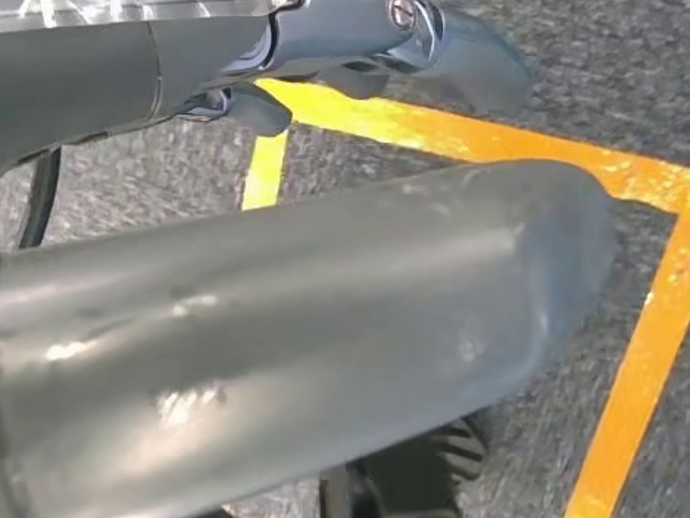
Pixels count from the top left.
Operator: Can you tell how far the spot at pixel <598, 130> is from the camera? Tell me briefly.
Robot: Estimated at 8.1 in.
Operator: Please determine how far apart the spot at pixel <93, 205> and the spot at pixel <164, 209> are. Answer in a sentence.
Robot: They're about 1.5 in apart.
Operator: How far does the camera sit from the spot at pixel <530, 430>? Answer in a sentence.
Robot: It's roughly 9.6 in from the lens.
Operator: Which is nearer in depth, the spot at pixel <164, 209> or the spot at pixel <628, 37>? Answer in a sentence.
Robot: Pretty sure it's the spot at pixel <628, 37>.
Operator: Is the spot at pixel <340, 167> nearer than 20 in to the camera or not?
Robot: yes
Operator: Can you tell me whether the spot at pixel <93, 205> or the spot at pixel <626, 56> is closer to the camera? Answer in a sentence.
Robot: The spot at pixel <626, 56> is nearer the lens.
